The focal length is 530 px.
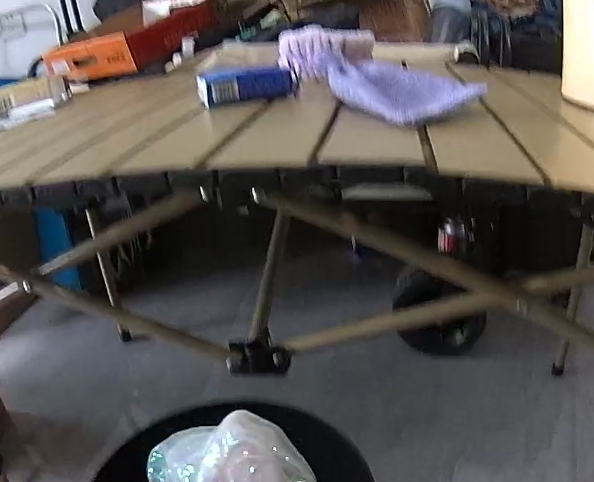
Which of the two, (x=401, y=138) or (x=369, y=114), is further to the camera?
(x=369, y=114)

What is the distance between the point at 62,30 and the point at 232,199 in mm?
1262

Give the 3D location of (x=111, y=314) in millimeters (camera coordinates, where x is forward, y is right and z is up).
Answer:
(421, -155, -59)

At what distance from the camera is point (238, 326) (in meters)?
1.02

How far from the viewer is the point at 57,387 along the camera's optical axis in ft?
2.87

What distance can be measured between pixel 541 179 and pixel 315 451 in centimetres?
28.7

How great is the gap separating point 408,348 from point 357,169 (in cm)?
72.5

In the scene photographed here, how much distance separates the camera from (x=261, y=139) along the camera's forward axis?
1.047 feet

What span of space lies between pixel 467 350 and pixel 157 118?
2.190 ft

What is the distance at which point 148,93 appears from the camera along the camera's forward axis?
2.012 feet

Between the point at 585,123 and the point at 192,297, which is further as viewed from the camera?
the point at 192,297

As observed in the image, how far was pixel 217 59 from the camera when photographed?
0.81 m

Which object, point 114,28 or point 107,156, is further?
point 114,28

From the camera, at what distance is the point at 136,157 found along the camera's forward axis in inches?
12.37

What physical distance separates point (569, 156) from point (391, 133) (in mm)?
109

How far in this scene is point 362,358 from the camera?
35.52 inches

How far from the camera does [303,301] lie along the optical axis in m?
1.09

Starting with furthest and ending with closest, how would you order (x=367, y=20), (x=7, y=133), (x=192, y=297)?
1. (x=192, y=297)
2. (x=367, y=20)
3. (x=7, y=133)

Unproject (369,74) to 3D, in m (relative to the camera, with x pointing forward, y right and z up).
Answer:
(0.395, 0.057, 0.131)

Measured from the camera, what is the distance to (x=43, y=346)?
3.285ft

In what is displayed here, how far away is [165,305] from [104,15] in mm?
766

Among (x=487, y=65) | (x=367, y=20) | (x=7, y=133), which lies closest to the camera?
(x=7, y=133)

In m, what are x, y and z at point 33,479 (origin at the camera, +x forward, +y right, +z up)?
(0.669, -0.401, -0.348)
